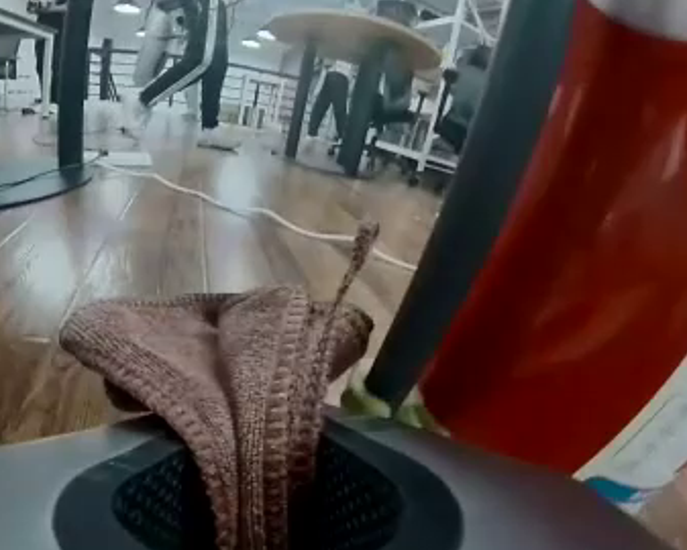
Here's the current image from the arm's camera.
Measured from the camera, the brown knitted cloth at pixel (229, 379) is 0.09 m away.
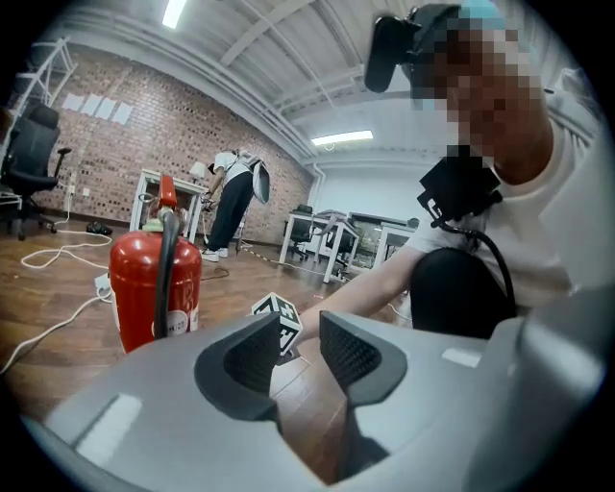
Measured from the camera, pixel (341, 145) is 2.82 m away.
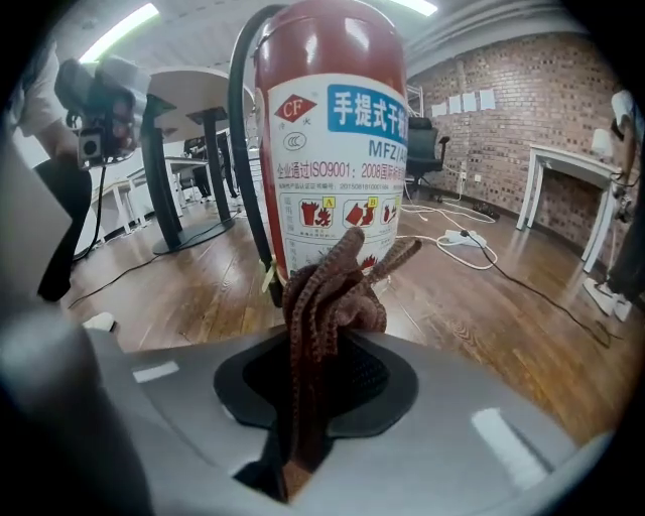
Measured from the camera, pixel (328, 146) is 0.08 m away.
